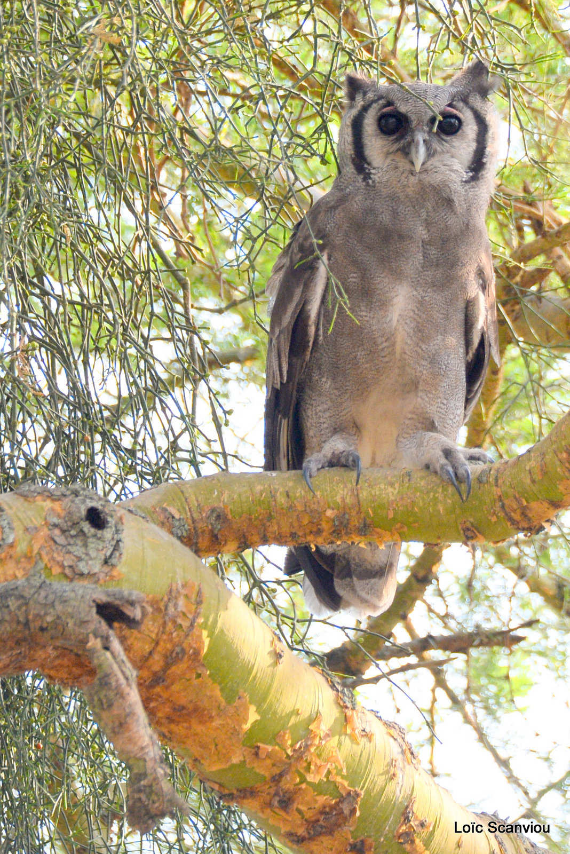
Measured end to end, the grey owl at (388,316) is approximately 0.6 m.
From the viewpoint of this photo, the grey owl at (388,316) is 1.4 m away.
